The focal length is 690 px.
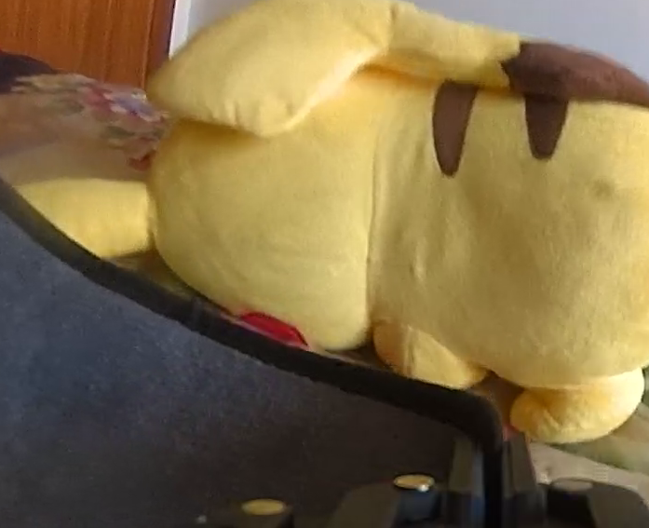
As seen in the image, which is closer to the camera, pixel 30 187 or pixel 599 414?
pixel 599 414

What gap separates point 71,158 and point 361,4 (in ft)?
1.258

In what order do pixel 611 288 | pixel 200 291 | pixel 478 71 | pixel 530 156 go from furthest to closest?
pixel 200 291 > pixel 478 71 > pixel 530 156 > pixel 611 288

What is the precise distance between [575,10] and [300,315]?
112.7 centimetres

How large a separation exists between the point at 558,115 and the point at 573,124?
11mm

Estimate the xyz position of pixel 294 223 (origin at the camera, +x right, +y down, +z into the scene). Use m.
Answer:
(-0.018, -0.024, 0.420)

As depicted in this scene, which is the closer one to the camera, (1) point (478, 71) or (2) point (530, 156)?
(2) point (530, 156)

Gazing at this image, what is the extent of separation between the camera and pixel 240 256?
1.423ft

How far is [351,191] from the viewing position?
41.8 centimetres

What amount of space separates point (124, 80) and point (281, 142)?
147.9cm

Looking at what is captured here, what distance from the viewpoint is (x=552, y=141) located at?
37.0cm

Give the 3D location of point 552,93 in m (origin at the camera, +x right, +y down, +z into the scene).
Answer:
(0.130, -0.102, 0.381)

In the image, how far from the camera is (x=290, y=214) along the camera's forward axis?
0.421m

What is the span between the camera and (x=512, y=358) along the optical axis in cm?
38.5

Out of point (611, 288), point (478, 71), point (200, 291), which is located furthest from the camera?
point (200, 291)

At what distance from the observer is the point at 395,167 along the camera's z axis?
1.364 feet

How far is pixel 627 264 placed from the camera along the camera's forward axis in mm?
340

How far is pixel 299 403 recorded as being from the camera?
181 mm

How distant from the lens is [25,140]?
683 millimetres

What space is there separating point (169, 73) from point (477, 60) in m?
0.196

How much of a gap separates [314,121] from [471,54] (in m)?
0.105

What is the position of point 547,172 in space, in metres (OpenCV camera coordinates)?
(0.121, -0.051, 0.364)

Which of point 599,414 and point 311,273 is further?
point 311,273
